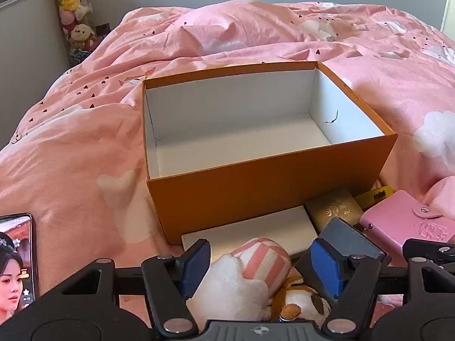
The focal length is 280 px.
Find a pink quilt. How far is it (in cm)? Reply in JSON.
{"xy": [73, 153], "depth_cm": 28.6}
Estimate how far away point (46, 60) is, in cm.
134.3
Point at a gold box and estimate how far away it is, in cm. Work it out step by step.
Location: (334, 207)
Opposite edges: (311, 220), (357, 202)
Span in the image = sqrt((357 - 311)^2 + (220 - 202)^2) = 49 px
Physical span: about 6.1 cm
Distance from the camera = focal length * physical span / span in the image = 280 * 6.1 / 49 = 34.9 cm
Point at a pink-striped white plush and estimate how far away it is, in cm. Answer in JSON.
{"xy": [252, 265], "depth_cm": 23.3}
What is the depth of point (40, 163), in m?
0.237
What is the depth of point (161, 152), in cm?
42.4
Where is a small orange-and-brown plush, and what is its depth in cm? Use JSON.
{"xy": [297, 302], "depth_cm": 23.0}
